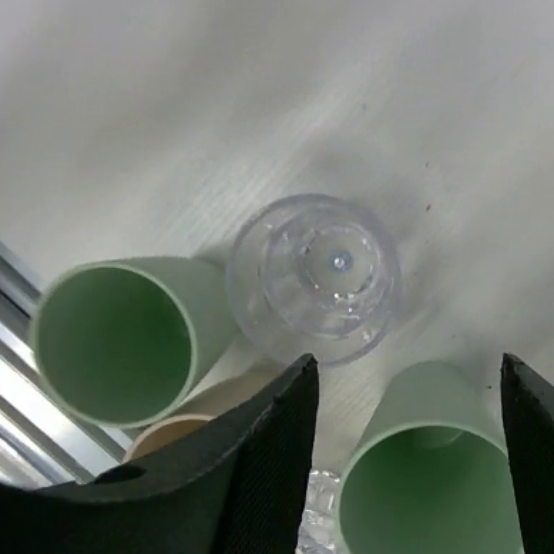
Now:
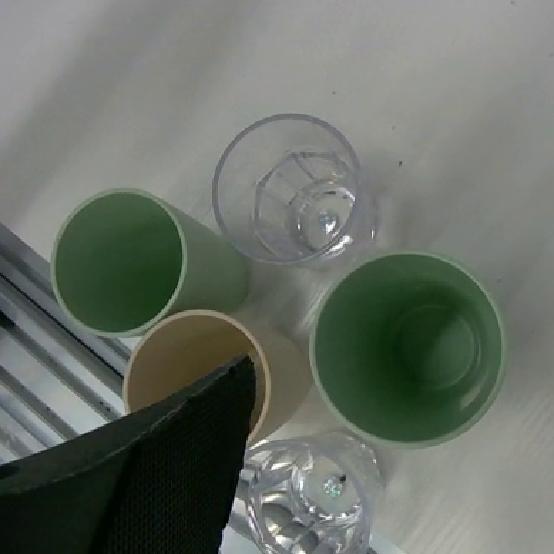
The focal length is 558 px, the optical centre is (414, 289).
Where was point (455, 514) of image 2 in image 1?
out of view
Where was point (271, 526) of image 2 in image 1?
hidden
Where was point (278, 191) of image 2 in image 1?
[286, 216]
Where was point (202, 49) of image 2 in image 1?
[203, 7]
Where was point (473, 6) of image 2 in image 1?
[545, 30]
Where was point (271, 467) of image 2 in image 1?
hidden
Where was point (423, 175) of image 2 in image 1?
[451, 226]
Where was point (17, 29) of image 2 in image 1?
out of view
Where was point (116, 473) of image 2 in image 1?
on the gripper
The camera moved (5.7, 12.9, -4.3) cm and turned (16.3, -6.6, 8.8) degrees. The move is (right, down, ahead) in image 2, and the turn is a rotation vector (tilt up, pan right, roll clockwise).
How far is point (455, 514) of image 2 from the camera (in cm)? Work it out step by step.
Same point in image 1: out of view, so can't triangulate
Depth by eye ≈ 35.3 cm
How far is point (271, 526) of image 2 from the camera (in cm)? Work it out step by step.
Same point in image 1: hidden, so can't triangulate
Depth by eye ≈ 36.7 cm
